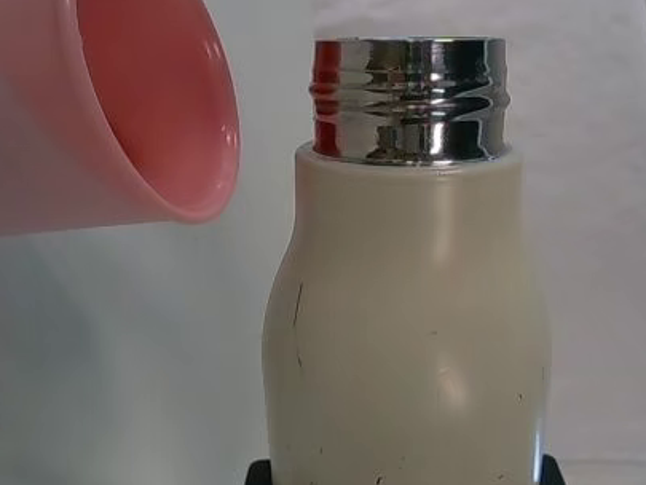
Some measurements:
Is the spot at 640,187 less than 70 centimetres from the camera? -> Yep.
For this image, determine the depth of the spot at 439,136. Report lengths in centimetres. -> 11.4
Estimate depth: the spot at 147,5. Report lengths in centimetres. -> 16.4
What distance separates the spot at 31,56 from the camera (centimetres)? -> 12.0
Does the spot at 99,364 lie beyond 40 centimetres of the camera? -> Nope.
